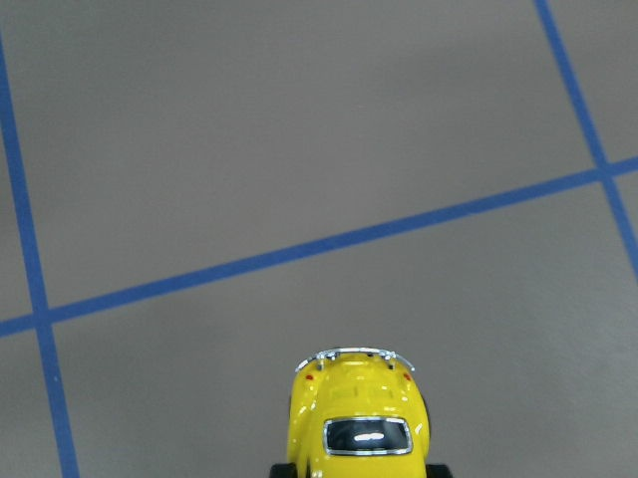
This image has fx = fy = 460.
is point 587,111 further away than 0.2 meters from cam
a: No
b: Yes
b: Yes
What's the range from the camera to point 28,453?
a: 0.285 meters
b: 0.425 meters
a: 0.285 meters
is point 363,71 closer than 0.2 meters to the camera
a: Yes
b: No
b: No
depth from camera for point 11,373
a: 0.073 meters
b: 0.292 meters
c: 0.146 meters
d: 0.583 meters
b: 0.292 meters
Estimate how far from the lens point 610,154 is.
a: 0.331 meters
b: 0.662 meters
a: 0.331 meters
distance from camera to point 612,151?
a: 0.237 meters
b: 0.464 meters
c: 0.650 meters
d: 0.332 meters
d: 0.332 meters
Estimate, in the real 3D scene, the distance from point 612,151 to point 11,373.
a: 0.437 meters
b: 0.241 meters
a: 0.437 meters
